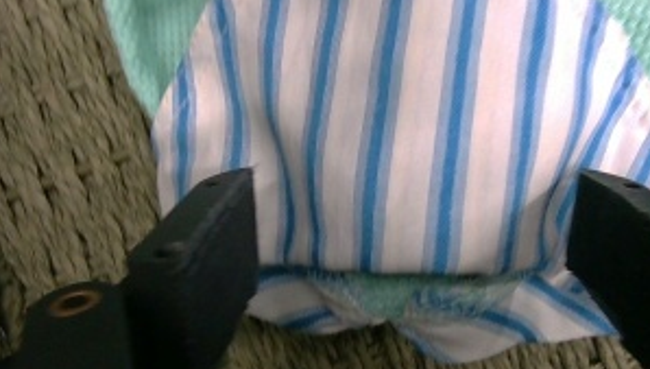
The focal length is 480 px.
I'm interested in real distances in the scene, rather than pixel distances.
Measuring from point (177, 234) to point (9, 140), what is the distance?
3.86 inches

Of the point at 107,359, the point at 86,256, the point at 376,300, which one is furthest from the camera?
the point at 86,256

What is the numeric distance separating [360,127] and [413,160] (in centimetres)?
1.1

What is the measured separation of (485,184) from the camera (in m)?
0.083

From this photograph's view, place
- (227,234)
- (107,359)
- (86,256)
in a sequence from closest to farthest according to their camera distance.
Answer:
(107,359)
(227,234)
(86,256)

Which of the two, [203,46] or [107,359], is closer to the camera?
[107,359]

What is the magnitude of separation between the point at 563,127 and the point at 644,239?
0.025 m

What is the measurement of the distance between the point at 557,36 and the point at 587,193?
34 mm

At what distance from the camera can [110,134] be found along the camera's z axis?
5.50 inches

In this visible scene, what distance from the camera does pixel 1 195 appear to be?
140mm

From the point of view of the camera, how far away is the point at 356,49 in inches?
3.28

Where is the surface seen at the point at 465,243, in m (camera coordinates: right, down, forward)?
(0.027, 0.011, 0.088)

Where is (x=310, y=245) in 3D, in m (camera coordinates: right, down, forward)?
(-0.003, 0.014, 0.107)

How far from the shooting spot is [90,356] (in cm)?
5.8

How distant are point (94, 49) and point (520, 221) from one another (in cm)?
12.6

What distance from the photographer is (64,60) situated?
0.143 meters

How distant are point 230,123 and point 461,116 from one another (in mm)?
45

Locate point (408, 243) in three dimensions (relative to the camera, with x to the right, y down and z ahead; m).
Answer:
(0.018, 0.013, 0.101)

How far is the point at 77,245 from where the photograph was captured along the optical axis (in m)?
0.137

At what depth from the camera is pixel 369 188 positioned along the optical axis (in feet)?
0.282

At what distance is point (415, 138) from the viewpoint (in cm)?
8.3

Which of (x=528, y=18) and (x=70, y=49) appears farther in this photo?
(x=70, y=49)

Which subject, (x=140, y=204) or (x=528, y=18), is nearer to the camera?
(x=528, y=18)
